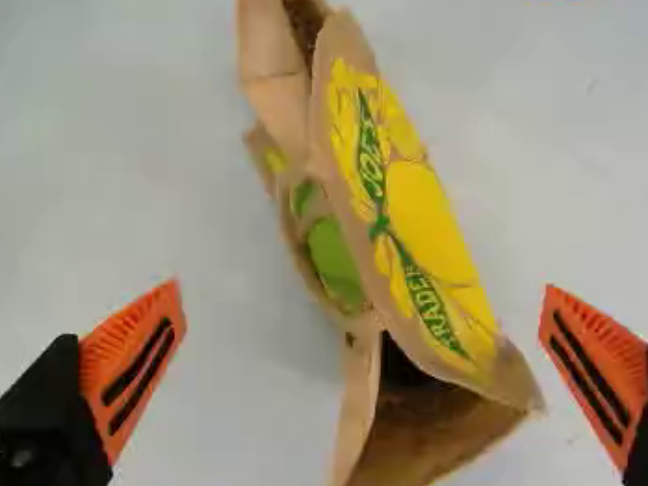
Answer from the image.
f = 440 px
Say how far the bag located at 405,227 is from the spot at 30,186. Answer in m.
Answer:
0.594 m
Along the viewing direction, how far away is the spot at 229,447, in m?
Answer:
0.739 m
How far back from the bag located at 405,227 is the spot at 125,217 along the optical axis, in m?
Answer:
0.230 m
whats closer to the camera the spot at 30,186 or the spot at 270,112
Answer:
The spot at 270,112
